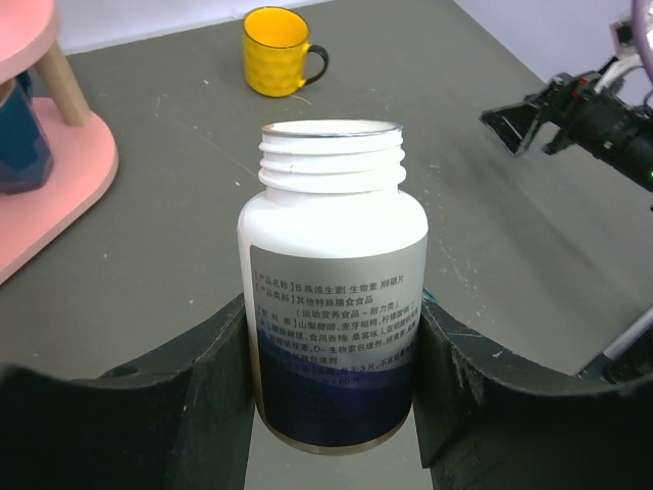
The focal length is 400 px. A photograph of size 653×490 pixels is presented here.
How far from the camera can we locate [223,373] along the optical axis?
0.090m

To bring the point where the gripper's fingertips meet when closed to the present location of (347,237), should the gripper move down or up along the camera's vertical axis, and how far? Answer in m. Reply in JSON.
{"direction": "up", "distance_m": 0.021}

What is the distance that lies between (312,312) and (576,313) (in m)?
0.507

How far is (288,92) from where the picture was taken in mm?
574

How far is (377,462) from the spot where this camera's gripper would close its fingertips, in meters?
0.293

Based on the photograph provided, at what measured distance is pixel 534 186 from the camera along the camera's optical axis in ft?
1.907

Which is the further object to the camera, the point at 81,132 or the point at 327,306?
the point at 81,132

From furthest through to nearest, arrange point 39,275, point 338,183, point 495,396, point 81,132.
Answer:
1. point 81,132
2. point 39,275
3. point 338,183
4. point 495,396

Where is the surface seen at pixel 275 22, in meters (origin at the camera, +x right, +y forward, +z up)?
(-0.077, 0.547, 0.308)

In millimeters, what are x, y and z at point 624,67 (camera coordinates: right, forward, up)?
(302, 406, 183)

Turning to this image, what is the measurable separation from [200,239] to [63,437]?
428mm

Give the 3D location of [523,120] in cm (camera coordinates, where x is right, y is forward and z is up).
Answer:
(22.4, 46.0, 14.5)

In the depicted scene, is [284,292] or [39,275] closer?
[284,292]

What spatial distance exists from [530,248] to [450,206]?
0.118 m

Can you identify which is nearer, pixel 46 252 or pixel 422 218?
pixel 422 218

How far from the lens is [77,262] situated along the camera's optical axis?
1.360 feet

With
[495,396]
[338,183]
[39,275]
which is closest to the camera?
[495,396]

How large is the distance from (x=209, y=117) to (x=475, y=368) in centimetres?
53.9

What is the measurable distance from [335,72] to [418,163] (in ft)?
0.673

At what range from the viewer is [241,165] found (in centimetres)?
51.0

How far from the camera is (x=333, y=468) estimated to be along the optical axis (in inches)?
14.36

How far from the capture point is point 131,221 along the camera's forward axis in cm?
44.7

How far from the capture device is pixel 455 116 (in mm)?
625

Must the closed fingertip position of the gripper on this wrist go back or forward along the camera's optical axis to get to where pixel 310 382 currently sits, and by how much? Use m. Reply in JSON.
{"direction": "back", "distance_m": 0.049}

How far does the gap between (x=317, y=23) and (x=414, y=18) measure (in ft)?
0.635

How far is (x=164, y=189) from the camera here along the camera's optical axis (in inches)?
18.69

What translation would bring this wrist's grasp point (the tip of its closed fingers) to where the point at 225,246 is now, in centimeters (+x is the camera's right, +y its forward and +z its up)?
(-12.1, 30.4, 1.8)
